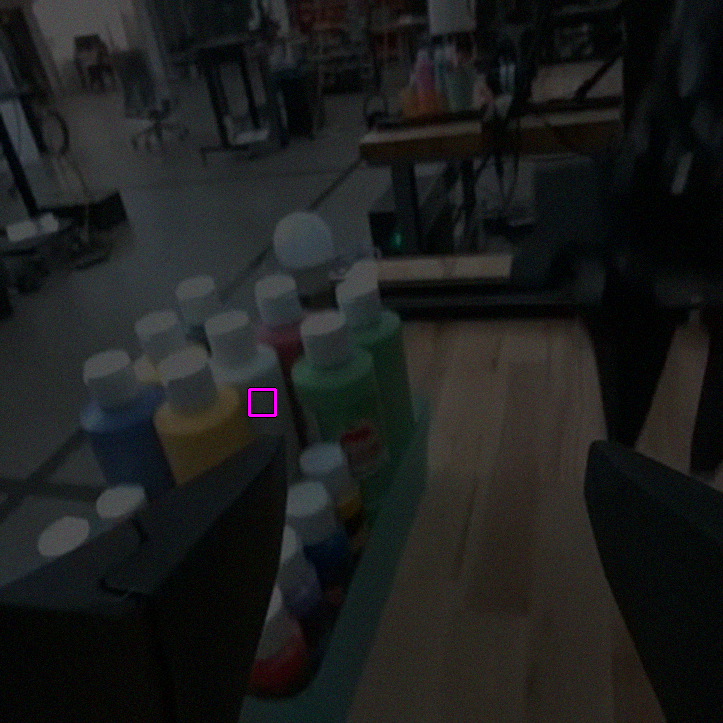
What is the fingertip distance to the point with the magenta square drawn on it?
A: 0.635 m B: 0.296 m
B: 0.296 m
